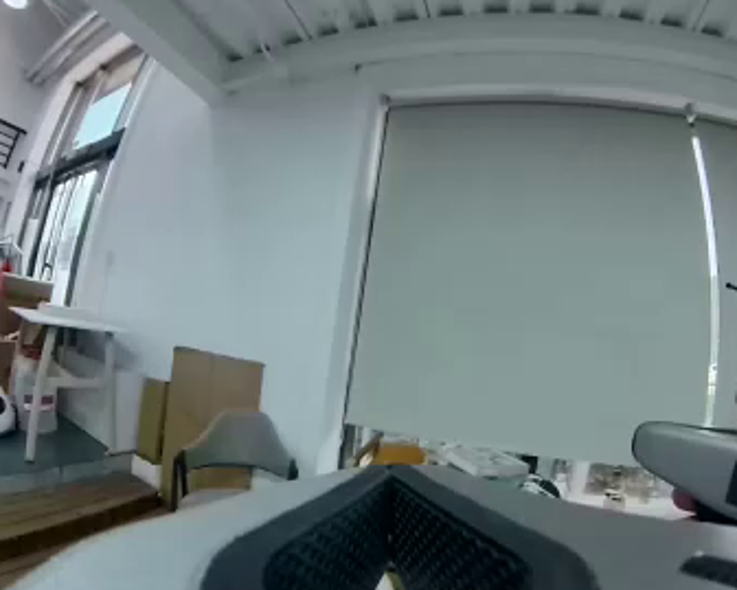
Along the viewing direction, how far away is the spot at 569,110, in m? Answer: 1.489 meters
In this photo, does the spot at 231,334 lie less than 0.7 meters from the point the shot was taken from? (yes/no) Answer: no
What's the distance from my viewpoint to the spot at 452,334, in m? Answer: 1.512 meters
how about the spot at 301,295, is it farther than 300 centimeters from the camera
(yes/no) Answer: no
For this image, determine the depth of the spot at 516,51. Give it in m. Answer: 1.413 meters
